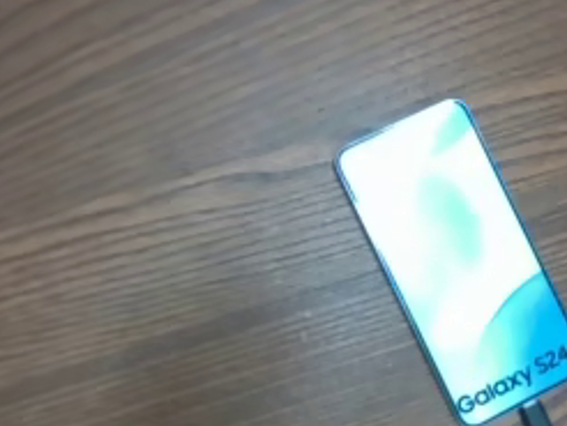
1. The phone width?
0.073 metres
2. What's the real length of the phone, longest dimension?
0.158 metres
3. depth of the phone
0.384 metres
